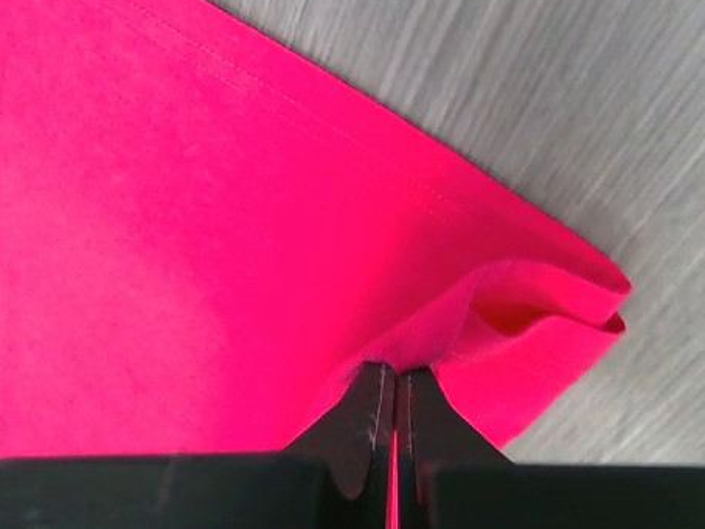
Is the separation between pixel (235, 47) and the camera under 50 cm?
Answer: yes
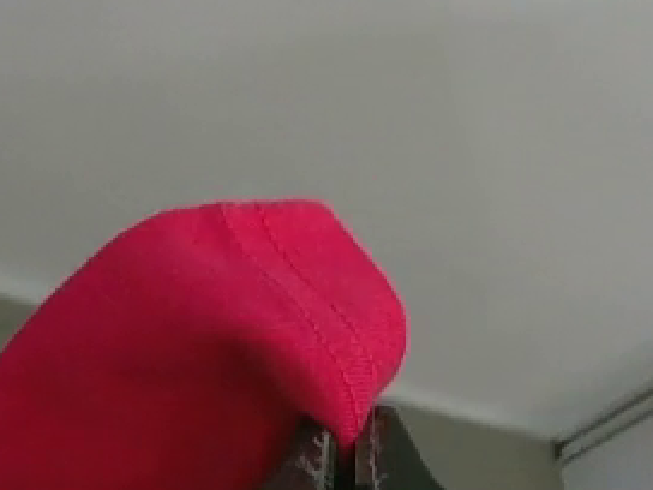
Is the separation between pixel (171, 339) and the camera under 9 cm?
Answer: no
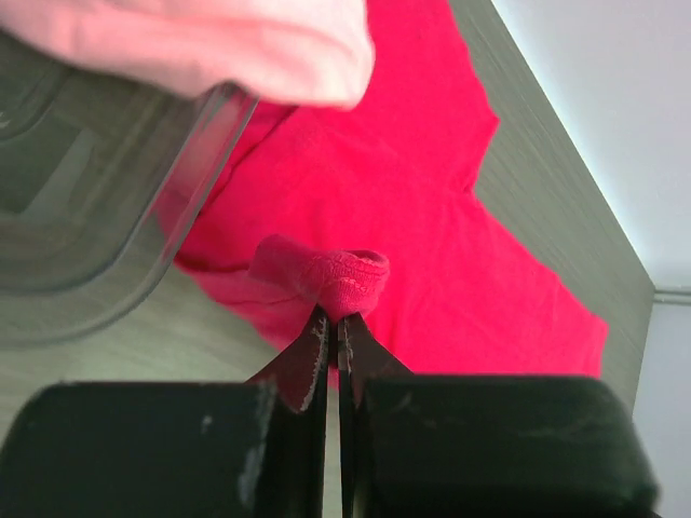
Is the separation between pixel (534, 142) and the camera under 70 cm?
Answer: yes
